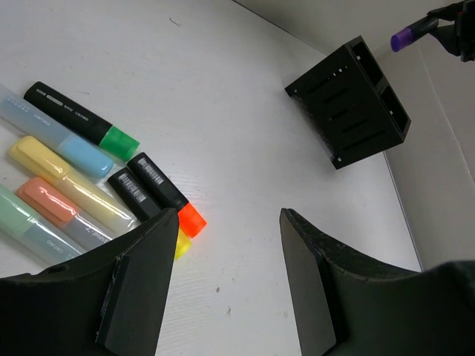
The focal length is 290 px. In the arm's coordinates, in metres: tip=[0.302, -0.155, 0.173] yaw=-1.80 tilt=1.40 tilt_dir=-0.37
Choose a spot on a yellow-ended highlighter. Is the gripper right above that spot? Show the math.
Yellow-ended highlighter: pixel (28, 151)
Where the gripper would land: (123, 263)
Offset right in the picture ≈ -0.096 m
Offset up in the picture ≈ 0.075 m
Picture right, in the arm's axes = (cos(yaw), sin(yaw)) = (cos(-1.80), sin(-1.80)) = (-0.227, -0.974)
Picture up, in the arm's axes = (-sin(yaw), cos(yaw)) = (0.974, -0.227)
Move = offset right × picture right + offset up × picture up = -0.096 × (-0.227, -0.974) + 0.075 × (0.974, -0.227) = (0.095, 0.076) m
Goal = tip + move = (0.302, -0.155) + (0.095, 0.076) = (0.397, -0.079) m
Length of the move = √(0.095² + 0.076²) = 0.122 m
Lined up (within 0.02 m)? 0.122 ≥ 0.02, so no
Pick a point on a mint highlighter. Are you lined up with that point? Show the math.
Mint highlighter: pixel (20, 222)
Where the gripper would land: (123, 263)
Offset right in the picture ≈ -0.086 m
Offset up in the picture ≈ 0.019 m
Picture right, in the arm's axes = (cos(yaw), sin(yaw)) = (cos(-1.80), sin(-1.80)) = (-0.227, -0.974)
Picture up, in the arm's axes = (-sin(yaw), cos(yaw)) = (0.974, -0.227)
Move = offset right × picture right + offset up × picture up = -0.086 × (-0.227, -0.974) + 0.019 × (0.974, -0.227) = (0.038, 0.079) m
Goal = tip + move = (0.302, -0.155) + (0.038, 0.079) = (0.340, -0.076) m
Length of the move = √(0.038² + 0.079²) = 0.088 m
Lined up (within 0.02 m)? 0.088 ≥ 0.02, so no
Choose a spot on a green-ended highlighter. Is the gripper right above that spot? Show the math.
Green-ended highlighter: pixel (67, 111)
Where the gripper would land: (123, 263)
Offset right in the picture ≈ -0.079 m
Offset up in the picture ≈ 0.126 m
Picture right, in the arm's axes = (cos(yaw), sin(yaw)) = (cos(-1.80), sin(-1.80)) = (-0.227, -0.974)
Picture up, in the arm's axes = (-sin(yaw), cos(yaw)) = (0.974, -0.227)
Move = offset right × picture right + offset up × picture up = -0.079 × (-0.227, -0.974) + 0.126 × (0.974, -0.227) = (0.141, 0.048) m
Goal = tip + move = (0.302, -0.155) + (0.141, 0.048) = (0.443, -0.107) m
Length of the move = √(0.141² + 0.048²) = 0.149 m
Lined up (within 0.02 m)? 0.149 ≥ 0.02, so no
